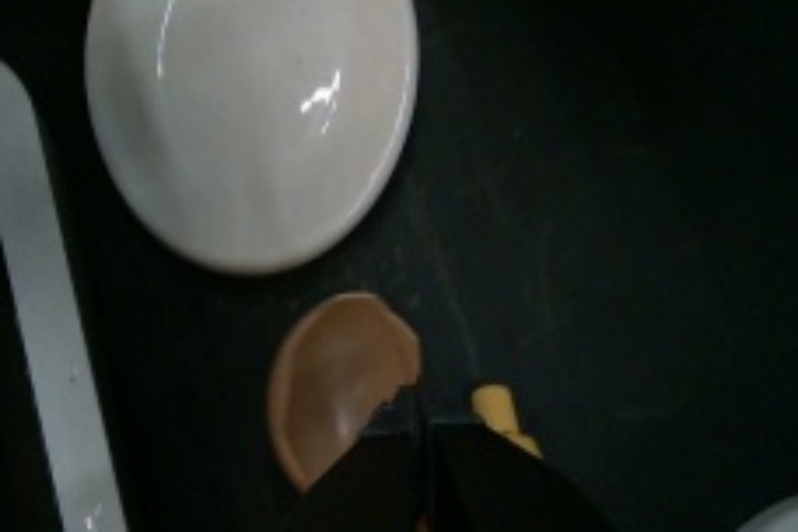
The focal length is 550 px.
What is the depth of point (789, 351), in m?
0.171
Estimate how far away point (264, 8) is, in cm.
16.9
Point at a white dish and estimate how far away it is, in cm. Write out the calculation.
Location: (253, 71)
Edges: (85, 85), (414, 85)
Size in the image = 414 − 85 = 329 px
True size ≈ 9.7 cm
Depth = focal length × true size ÷ size in the image = 550 × 9.7 ÷ 329 = 16.2 cm
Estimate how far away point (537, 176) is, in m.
0.176
